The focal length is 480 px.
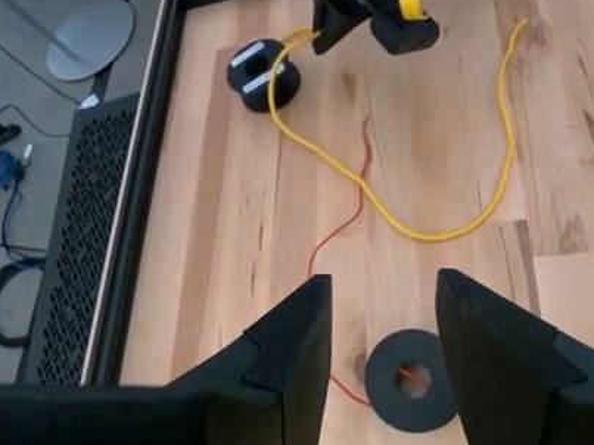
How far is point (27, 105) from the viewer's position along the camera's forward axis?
191.3cm

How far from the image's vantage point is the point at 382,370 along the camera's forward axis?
0.326 metres

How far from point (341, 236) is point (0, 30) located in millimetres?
2374

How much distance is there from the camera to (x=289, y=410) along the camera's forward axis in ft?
0.203

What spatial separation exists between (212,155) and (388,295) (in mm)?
235

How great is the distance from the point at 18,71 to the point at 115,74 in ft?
1.714

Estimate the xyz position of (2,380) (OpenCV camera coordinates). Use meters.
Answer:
(-0.844, 0.456, 1.461)

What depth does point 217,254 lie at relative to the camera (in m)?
0.452

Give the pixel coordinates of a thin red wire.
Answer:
(345, 224)

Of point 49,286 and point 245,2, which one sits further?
point 49,286

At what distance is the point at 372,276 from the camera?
38.9 centimetres

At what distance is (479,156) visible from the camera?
390mm

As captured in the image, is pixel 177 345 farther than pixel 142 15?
No

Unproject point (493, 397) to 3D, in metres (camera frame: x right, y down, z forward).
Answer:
(0.031, 0.028, 0.073)

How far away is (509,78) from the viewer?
404mm

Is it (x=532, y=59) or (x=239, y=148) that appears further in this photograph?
(x=239, y=148)

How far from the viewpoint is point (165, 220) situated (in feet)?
1.606

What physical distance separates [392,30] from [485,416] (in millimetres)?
324

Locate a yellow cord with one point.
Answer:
(438, 236)
